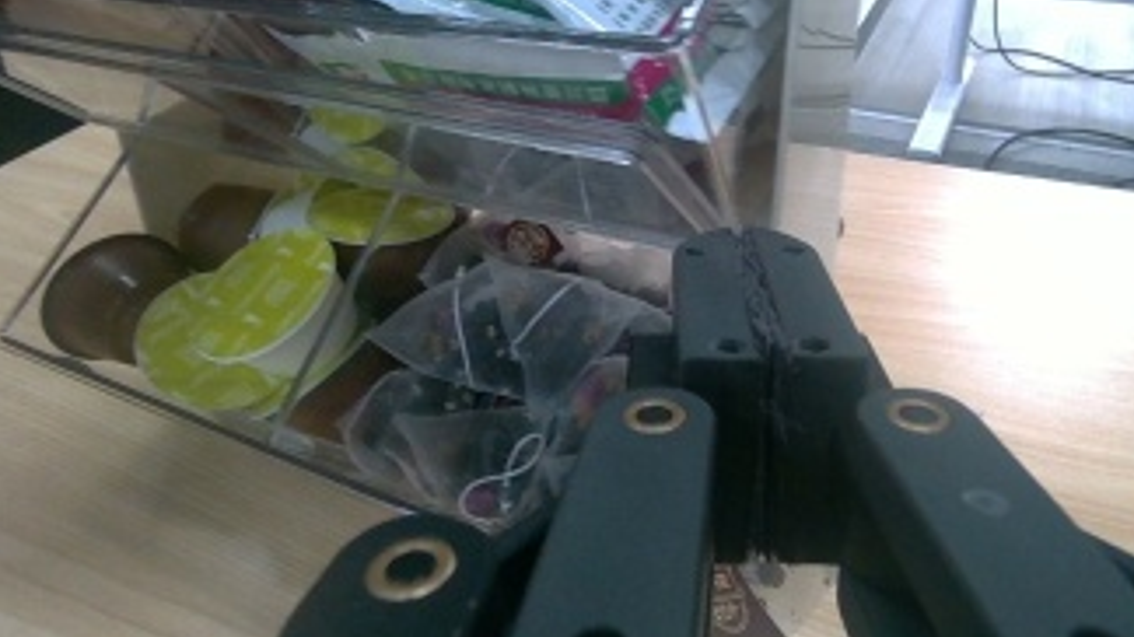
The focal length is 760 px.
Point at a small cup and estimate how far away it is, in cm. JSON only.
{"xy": [127, 267], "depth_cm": 28.4}
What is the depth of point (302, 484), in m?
0.305
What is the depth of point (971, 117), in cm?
171.2
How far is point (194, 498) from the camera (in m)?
0.302
